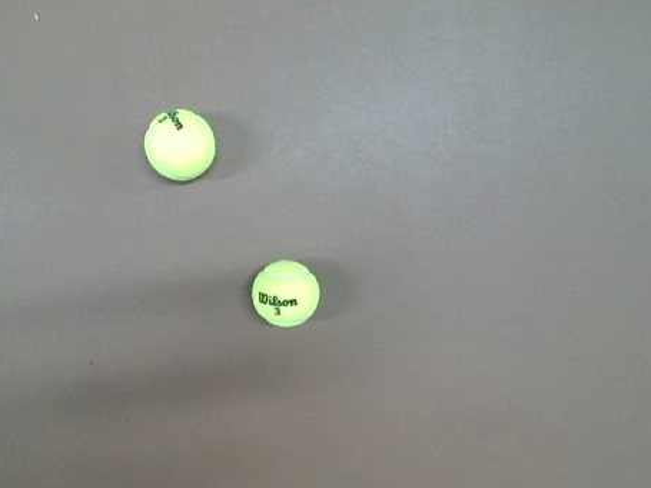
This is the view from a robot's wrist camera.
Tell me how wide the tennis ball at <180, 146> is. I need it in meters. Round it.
Approx. 0.07 m.
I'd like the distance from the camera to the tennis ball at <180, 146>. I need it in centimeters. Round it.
Approx. 52 cm.
